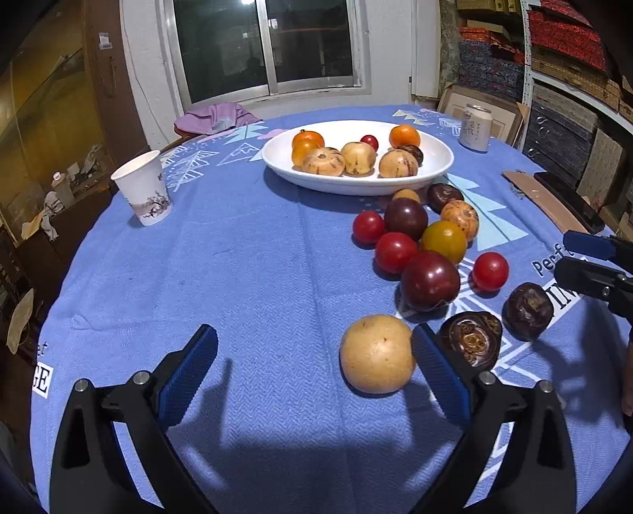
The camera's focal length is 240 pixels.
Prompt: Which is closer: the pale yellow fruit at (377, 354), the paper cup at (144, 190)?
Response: The pale yellow fruit

